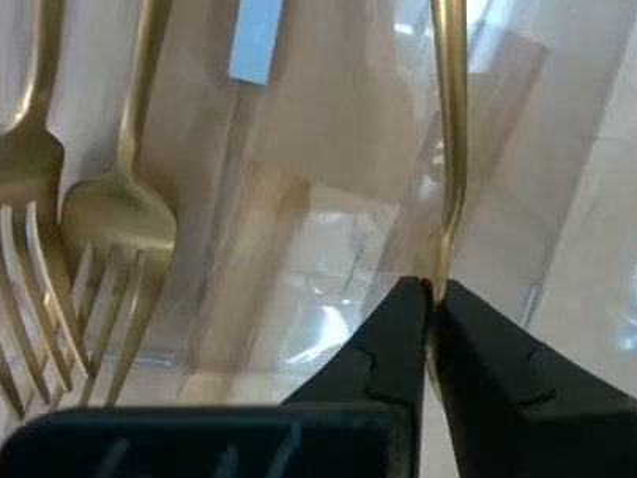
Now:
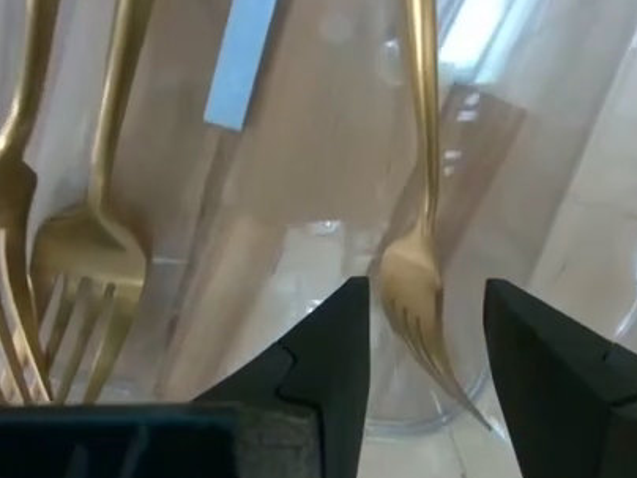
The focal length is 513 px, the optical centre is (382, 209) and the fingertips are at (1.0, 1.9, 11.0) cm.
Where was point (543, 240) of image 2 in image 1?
[575, 184]
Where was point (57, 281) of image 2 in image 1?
[86, 248]
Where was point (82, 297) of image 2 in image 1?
[112, 264]
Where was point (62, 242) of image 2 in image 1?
[90, 206]
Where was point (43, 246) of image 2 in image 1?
[70, 211]
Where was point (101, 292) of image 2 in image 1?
[131, 259]
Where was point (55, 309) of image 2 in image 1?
[85, 277]
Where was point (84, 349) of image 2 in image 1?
[115, 318]
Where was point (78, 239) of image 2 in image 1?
[106, 203]
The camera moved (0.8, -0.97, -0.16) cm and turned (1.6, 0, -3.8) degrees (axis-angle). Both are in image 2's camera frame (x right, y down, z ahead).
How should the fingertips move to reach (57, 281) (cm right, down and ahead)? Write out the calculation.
Same point in image 1: (86, 248)
Lens distortion: small
Corrected for the turn = (86, 248) rotated by (-1.6, 0, 3.8) degrees = (83, 243)
Parallax in y = 243 - 281 = -38 px
Pixels from centre = 243 - 209 = 34 px
Depth = (focal length * move down - pixels from centre * move ahead) / parallax = (513 * (-0.97) - 34 * (-0.16)) / (-38) = (-497.61 - (-5.44)) / (-38) = -492.17 / (-38) = 13.0 cm
Right of the camera ~ -8.4 cm
Down from the camera ~ 1.8 cm
Offset = (right, down, depth) - fingertips = (-8.4, 1.8, 13.0) - (1.0, 1.9, 11.0) = (-9.4, -0.1, 2.0) cm
Between the fingers? no
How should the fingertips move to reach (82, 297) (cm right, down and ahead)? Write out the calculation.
Same point in image 1: (112, 264)
Lens distortion: small
Corrected for the turn = (112, 264) rotated by (-1.6, 0, 3.8) degrees = (108, 260)
Parallax in y = 260 - 297 = -37 px
Pixels from centre = 260 - 209 = 51 px
Depth = (focal length * move down - pixels from centre * move ahead) / parallax = (513 * (-0.97) - 51 * (-0.16)) / (-37) = (-497.61 - (-8.16)) / (-37) = -489.45 / (-37) = 13.2 cm
Right of the camera = (x - centre x) * depth / focal length = (82 - 382) * 13.2 / 513 = -7.7 cm
Down from the camera = (y - centre y) * depth / focal length = (297 - 209) * 13.2 / 513 = 2.3 cm
Offset = (right, down, depth) - fingertips = (-7.7, 2.3, 13.2) - (1.0, 1.9, 11.0) = (-8.7, 0.4, 2.2) cm
Between the fingers? no
